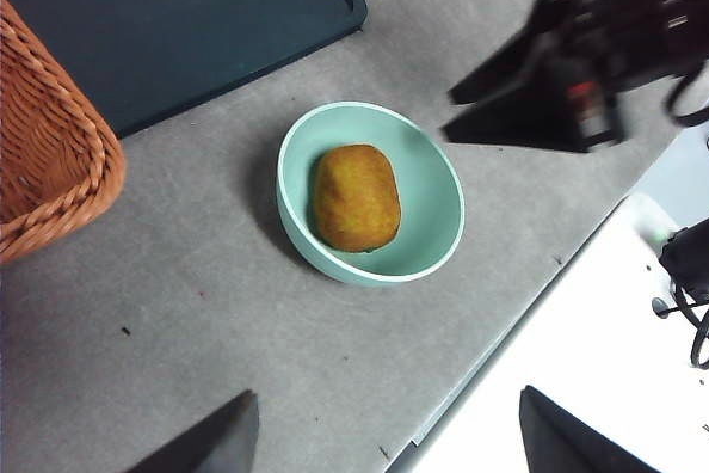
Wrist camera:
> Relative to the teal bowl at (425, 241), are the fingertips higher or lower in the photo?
The fingertips are lower in the photo.
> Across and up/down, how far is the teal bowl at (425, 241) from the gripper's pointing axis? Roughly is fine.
The sideways and vertical offset from the gripper's axis to the teal bowl at (425, 241) is 2 centimeters to the right and 3 centimeters down.
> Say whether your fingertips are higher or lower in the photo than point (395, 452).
The fingertips are higher in the photo.
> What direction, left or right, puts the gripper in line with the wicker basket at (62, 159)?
Hmm, left.
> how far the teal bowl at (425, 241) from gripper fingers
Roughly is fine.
23 centimeters.
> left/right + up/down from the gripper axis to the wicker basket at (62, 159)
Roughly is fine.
It's 16 centimeters to the left and 3 centimeters up in the gripper's frame.
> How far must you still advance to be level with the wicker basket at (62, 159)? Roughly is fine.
16 centimeters more.
